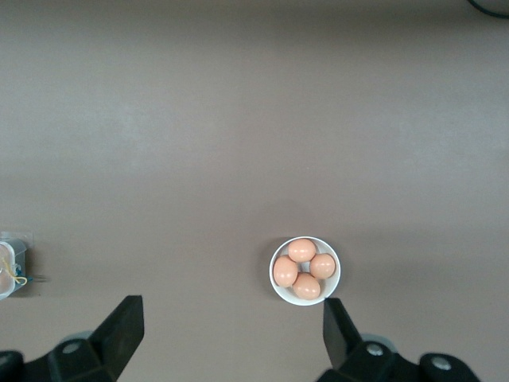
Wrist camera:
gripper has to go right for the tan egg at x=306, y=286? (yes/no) yes
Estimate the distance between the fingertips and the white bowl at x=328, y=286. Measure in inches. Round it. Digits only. 16
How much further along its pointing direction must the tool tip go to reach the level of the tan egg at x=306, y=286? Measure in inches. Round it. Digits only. 13
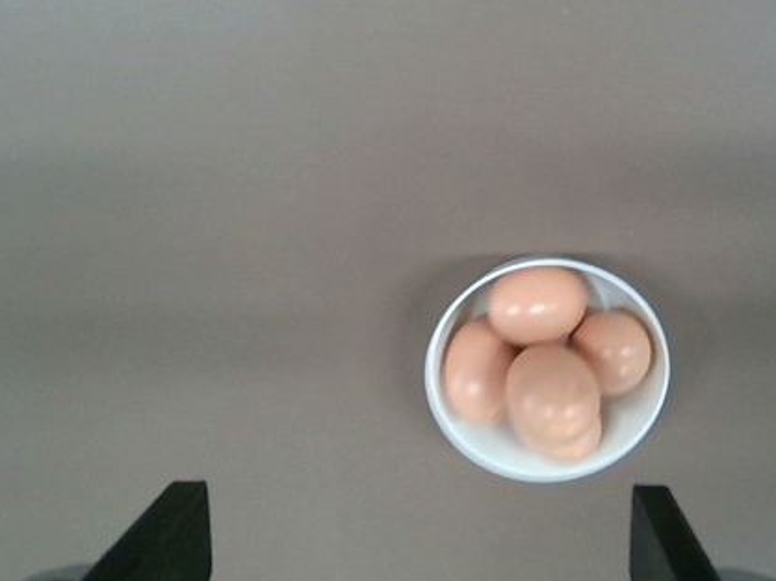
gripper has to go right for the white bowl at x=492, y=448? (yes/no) yes
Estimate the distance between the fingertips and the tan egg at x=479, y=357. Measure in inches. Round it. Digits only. 7
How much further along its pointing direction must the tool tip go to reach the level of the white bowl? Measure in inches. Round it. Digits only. 8
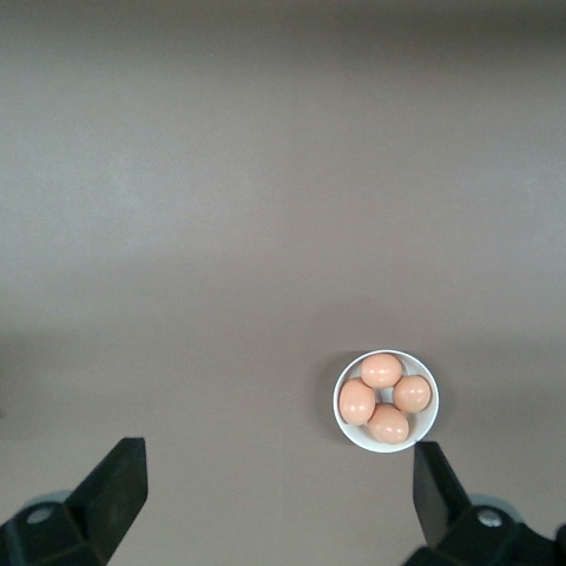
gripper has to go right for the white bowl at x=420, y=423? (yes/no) yes
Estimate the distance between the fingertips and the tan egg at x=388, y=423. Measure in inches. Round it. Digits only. 15
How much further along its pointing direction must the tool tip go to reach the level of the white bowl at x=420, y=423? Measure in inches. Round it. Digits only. 14
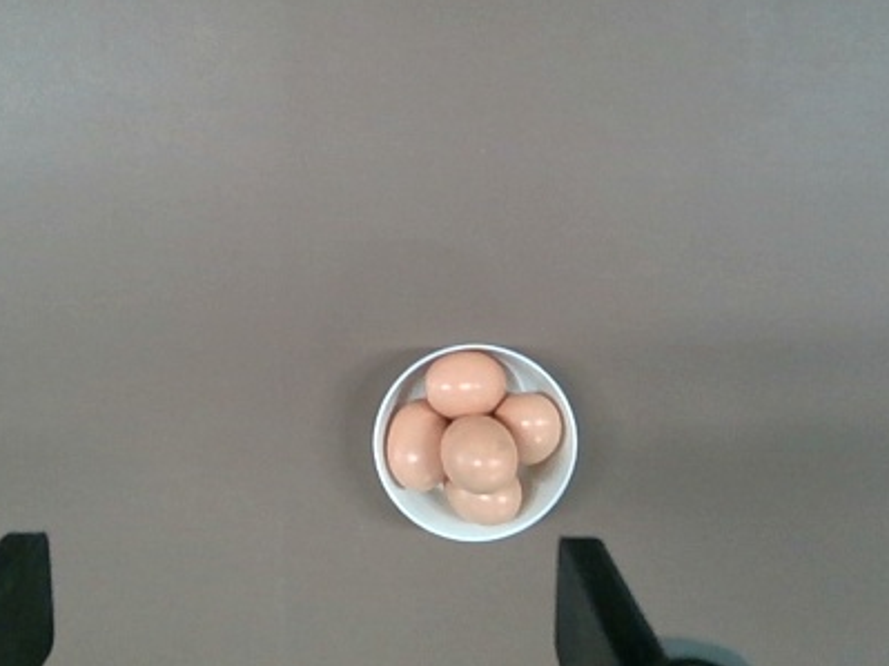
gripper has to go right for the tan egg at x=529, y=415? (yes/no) yes
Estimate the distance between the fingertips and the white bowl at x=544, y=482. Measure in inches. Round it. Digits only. 15
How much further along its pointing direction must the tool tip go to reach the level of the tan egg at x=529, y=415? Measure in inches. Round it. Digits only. 13
